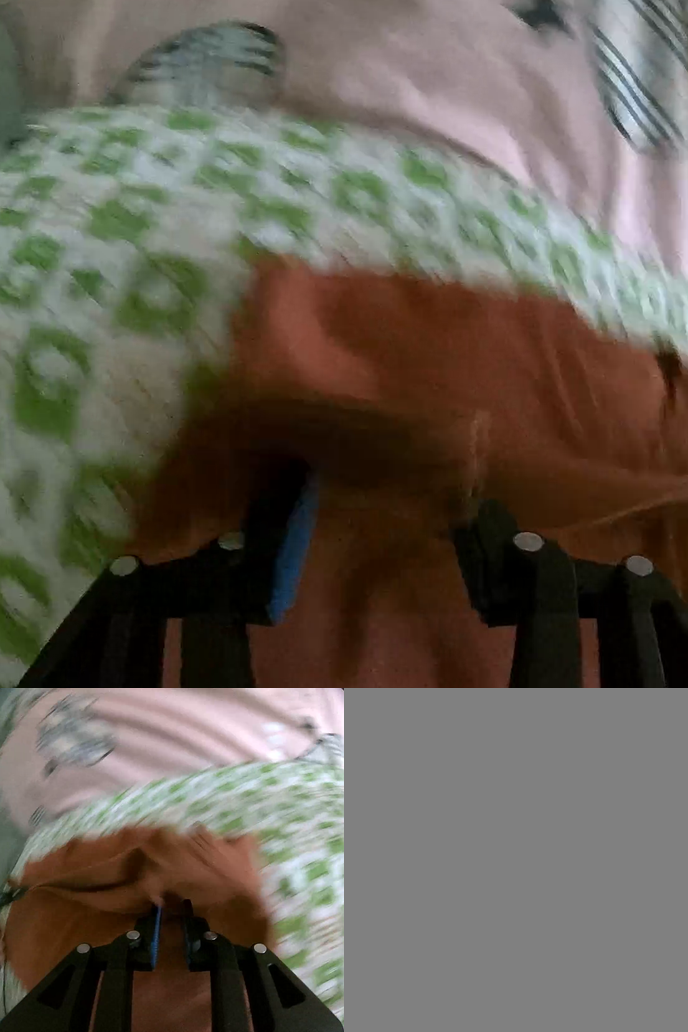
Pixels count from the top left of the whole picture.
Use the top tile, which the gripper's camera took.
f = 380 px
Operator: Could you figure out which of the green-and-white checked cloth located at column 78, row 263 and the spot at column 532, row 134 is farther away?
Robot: The spot at column 532, row 134
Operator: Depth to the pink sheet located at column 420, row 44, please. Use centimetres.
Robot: 19.5 centimetres
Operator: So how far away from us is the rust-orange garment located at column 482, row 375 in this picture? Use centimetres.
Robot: 16.5 centimetres
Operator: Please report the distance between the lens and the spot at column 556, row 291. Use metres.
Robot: 0.228 metres
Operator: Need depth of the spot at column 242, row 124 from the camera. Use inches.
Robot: 8.7 inches
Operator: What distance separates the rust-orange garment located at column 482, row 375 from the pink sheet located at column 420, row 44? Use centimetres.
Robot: 21.8 centimetres
